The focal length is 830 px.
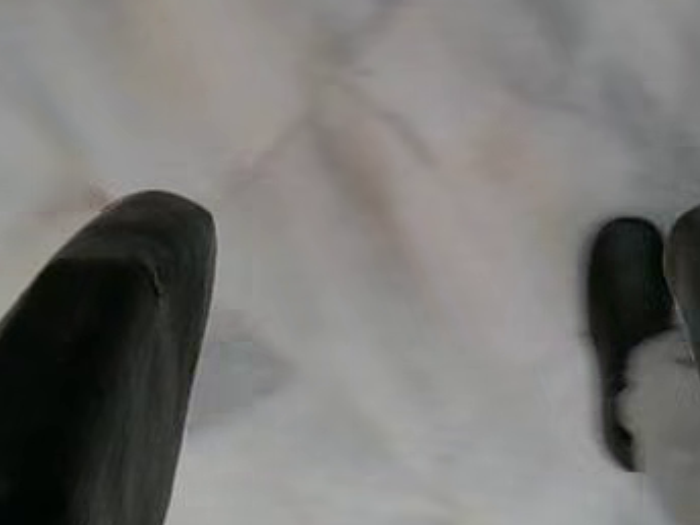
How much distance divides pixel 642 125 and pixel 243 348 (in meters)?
0.361

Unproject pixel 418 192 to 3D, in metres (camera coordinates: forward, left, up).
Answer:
(0.641, -0.054, 0.055)

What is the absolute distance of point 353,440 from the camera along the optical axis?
676mm

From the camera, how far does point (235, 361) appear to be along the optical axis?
684 millimetres

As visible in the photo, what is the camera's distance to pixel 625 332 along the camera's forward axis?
1.917 feet

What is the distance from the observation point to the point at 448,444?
663 millimetres

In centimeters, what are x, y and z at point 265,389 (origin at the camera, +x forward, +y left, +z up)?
(68.3, 6.7, -10.2)

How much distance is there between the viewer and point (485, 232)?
25.05 inches

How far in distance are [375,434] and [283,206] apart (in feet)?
0.644

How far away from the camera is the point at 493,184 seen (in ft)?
2.066

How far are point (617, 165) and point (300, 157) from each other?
247mm

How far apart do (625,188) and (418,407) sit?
23.7cm

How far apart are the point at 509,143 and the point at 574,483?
0.886 feet

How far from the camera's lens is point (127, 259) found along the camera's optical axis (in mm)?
76

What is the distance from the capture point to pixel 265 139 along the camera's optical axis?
65.5 cm

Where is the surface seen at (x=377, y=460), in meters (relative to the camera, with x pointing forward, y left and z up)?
(0.675, -0.023, -0.158)

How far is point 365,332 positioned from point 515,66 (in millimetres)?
241

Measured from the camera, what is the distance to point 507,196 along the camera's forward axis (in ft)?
2.064
